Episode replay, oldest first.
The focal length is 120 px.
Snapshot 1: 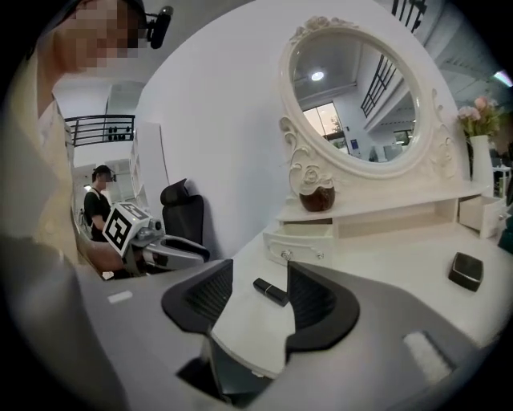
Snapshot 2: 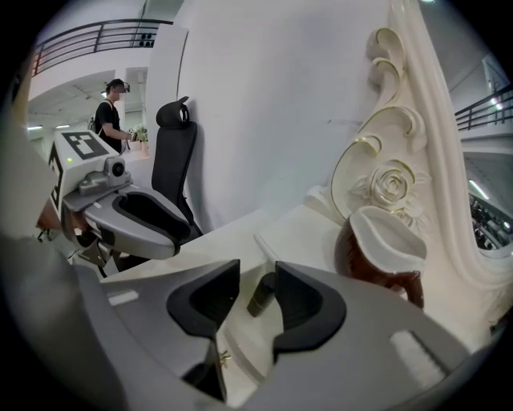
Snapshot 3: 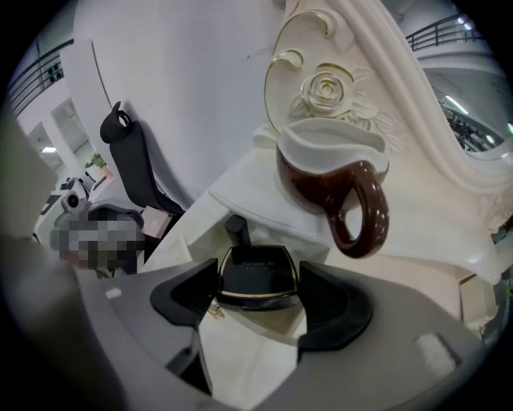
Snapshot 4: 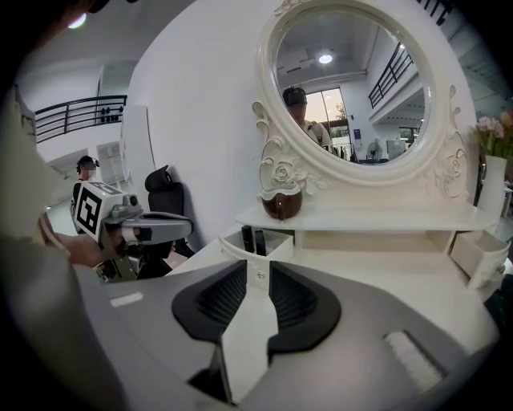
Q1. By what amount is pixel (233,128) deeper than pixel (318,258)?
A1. 0.178 metres

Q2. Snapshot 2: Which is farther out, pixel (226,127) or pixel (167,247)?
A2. pixel (226,127)

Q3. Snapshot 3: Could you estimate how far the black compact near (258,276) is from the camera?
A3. 0.096 metres

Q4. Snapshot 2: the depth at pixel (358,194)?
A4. 0.149 metres

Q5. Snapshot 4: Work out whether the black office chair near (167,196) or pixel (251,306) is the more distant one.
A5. the black office chair near (167,196)

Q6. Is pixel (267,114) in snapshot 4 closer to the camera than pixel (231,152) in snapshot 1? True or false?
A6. true

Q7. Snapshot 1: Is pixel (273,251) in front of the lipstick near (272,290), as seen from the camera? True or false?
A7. false

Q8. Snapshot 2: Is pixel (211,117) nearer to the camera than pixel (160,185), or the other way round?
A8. pixel (211,117)

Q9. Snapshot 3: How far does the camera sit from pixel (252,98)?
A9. 0.179 metres

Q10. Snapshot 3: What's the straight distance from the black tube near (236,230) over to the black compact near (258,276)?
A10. 0.050 metres

